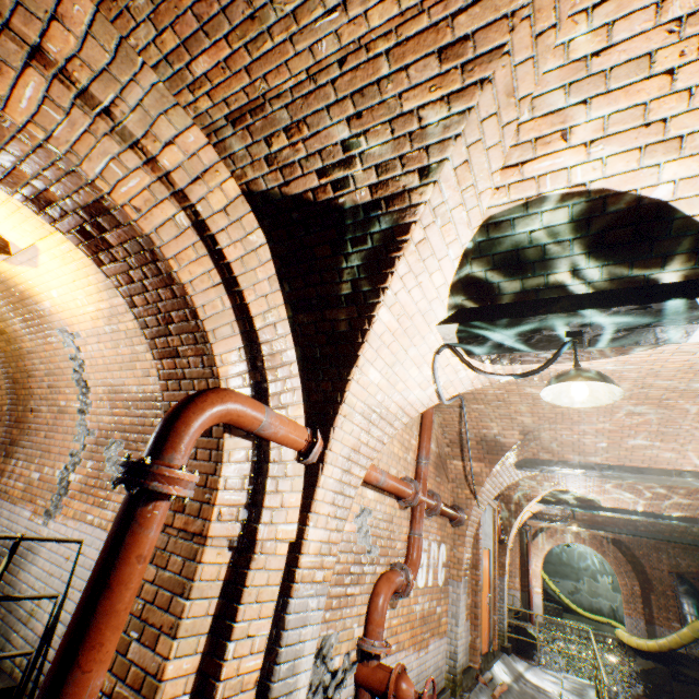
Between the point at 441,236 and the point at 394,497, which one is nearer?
the point at 441,236

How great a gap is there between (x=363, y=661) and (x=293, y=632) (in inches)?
62.7

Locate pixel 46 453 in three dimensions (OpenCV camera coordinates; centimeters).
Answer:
(-438, 151, 505)

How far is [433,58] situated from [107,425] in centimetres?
499

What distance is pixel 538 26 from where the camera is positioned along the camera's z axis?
149cm

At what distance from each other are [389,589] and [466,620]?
478cm

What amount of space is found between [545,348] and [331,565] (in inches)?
98.5

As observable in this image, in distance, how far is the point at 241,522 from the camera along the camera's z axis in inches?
94.0

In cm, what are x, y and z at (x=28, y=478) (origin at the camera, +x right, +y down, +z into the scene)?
(-461, 186, 503)

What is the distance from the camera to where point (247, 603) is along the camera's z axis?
224 centimetres

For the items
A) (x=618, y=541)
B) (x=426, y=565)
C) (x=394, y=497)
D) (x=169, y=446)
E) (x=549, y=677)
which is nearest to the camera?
(x=169, y=446)

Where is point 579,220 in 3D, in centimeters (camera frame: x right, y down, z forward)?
(138, -77, 209)

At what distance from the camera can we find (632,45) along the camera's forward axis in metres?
1.48

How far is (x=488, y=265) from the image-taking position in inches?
98.3

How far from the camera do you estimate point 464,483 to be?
6527mm

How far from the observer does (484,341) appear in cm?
297

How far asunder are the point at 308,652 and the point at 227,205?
3.22 metres

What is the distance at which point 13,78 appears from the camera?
1.51 meters

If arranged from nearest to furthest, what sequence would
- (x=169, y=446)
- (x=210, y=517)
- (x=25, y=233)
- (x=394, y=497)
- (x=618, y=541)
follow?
(x=169, y=446)
(x=210, y=517)
(x=25, y=233)
(x=394, y=497)
(x=618, y=541)

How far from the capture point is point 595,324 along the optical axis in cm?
250

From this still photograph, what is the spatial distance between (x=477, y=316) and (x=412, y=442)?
2.93 meters

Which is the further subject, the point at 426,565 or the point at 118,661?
the point at 426,565

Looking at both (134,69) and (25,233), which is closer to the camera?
(134,69)
